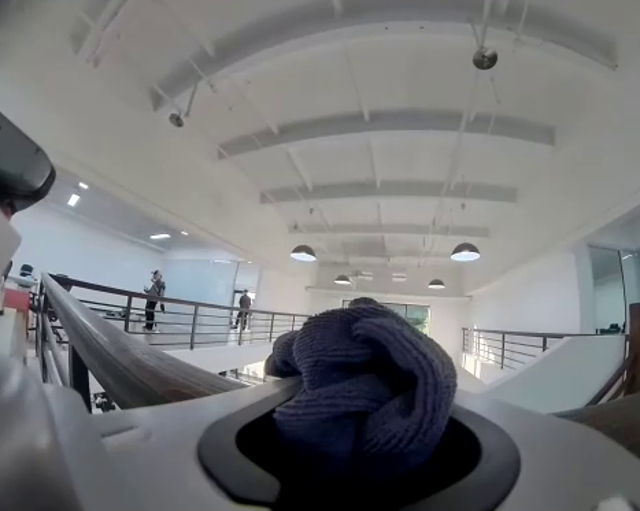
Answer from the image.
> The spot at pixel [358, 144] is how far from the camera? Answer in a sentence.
From where the picture was taken, the spot at pixel [358, 144] is about 302.3 centimetres away.
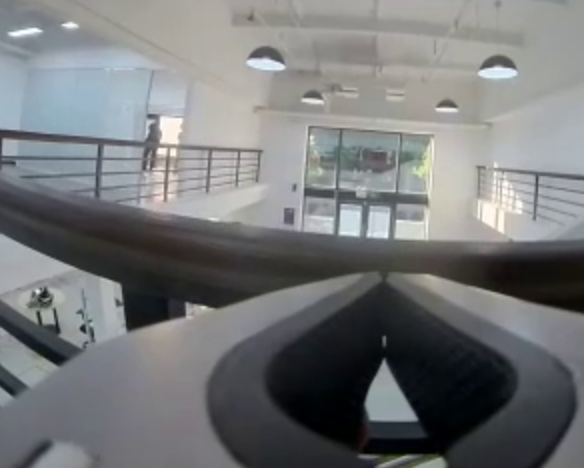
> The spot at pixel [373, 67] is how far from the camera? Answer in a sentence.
From where the picture was taken, the spot at pixel [373, 67] is about 542.7 centimetres away.
